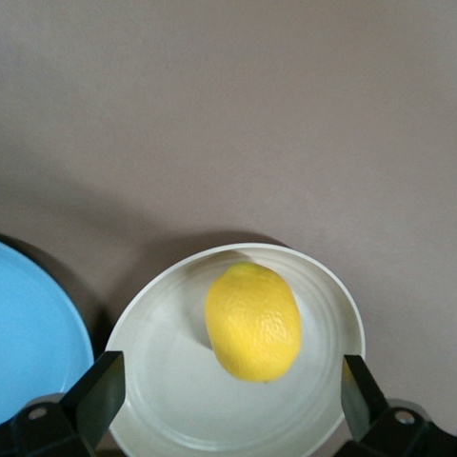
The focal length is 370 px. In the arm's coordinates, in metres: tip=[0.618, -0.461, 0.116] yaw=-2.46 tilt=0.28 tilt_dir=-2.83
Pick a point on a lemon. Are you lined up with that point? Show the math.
Lemon: at (252, 322)
Where the gripper would land: (207, 303)
Offset right in the picture ≈ 0.026 m
Offset up in the picture ≈ -0.008 m
Picture right, in the arm's axes = (cos(yaw), sin(yaw)) = (cos(-2.46), sin(-2.46)) = (-0.777, -0.630)
Picture up, in the arm's axes = (-sin(yaw), cos(yaw)) = (0.630, -0.777)
Move = offset right × picture right + offset up × picture up = 0.026 × (-0.777, -0.630) + (-0.008) × (0.630, -0.777) = (-0.025, -0.010) m
New position = tip + move = (0.618, -0.461) + (-0.025, -0.010) = (0.593, -0.471) m
Distance to move = √((-0.025)² + (-0.010)²) = 0.027 m
Lined up (within 0.02 m)? 0.027 ≥ 0.02, so no
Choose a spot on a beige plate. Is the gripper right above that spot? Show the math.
Beige plate: at (160, 405)
Where the gripper would land: (207, 303)
Offset right in the picture ≈ -0.037 m
Offset up in the picture ≈ -0.087 m
Picture right, in the arm's axes = (cos(yaw), sin(yaw)) = (cos(-2.46), sin(-2.46)) = (-0.777, -0.630)
Picture up, in the arm's axes = (-sin(yaw), cos(yaw)) = (0.630, -0.777)
Move = offset right × picture right + offset up × picture up = -0.037 × (-0.777, -0.630) + (-0.087) × (0.630, -0.777) = (-0.026, 0.091) m
New position = tip + move = (0.618, -0.461) + (-0.026, 0.091) = (0.592, -0.370) m
Distance to move = √((-0.026)² + 0.091²) = 0.095 m
Lined up (within 0.02 m)? 0.095 ≥ 0.02, so no
